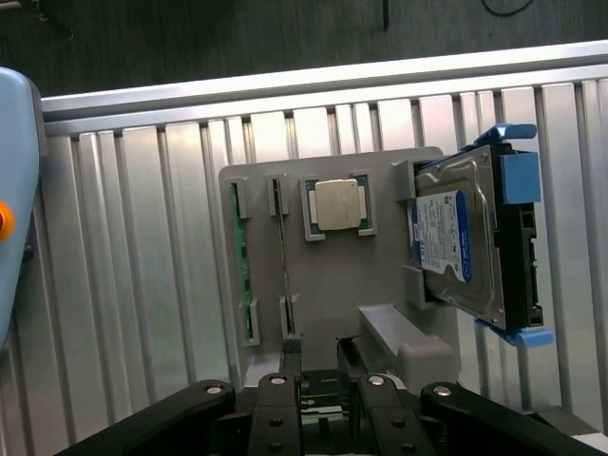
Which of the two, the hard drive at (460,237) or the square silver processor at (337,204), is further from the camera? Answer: the square silver processor
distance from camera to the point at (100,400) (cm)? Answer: 34.9 cm
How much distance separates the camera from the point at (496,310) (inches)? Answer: 8.2 in
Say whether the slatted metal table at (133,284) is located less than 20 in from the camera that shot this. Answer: yes
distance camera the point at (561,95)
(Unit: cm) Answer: 35.7 cm
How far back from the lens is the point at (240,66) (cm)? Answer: 117.9 cm
